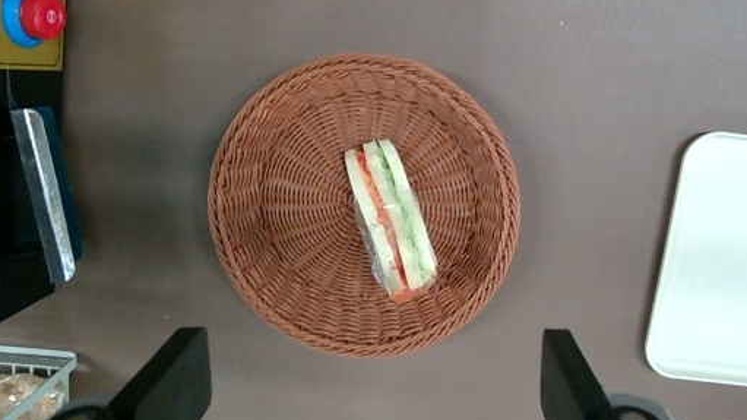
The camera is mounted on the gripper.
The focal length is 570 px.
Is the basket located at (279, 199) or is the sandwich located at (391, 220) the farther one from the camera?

basket

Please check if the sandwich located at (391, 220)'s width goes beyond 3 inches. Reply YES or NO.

NO

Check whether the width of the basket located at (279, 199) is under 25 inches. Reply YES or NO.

YES

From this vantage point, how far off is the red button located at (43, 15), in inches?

18.8

